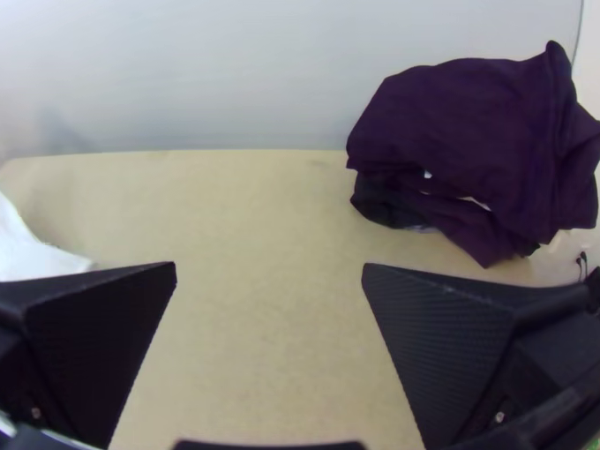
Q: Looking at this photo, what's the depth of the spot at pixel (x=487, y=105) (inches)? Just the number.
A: 10.3
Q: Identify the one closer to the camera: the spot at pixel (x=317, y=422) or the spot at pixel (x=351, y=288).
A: spot at pixel (x=317, y=422)
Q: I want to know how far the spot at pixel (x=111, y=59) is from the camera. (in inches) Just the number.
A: 20.1
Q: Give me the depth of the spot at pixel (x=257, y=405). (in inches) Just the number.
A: 9.7
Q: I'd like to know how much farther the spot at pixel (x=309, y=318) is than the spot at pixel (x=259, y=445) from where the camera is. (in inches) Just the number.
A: 3.6
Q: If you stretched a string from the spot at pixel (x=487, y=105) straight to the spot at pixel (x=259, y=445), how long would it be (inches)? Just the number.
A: 15.7
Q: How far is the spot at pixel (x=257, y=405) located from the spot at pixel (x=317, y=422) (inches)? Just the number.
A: 2.3
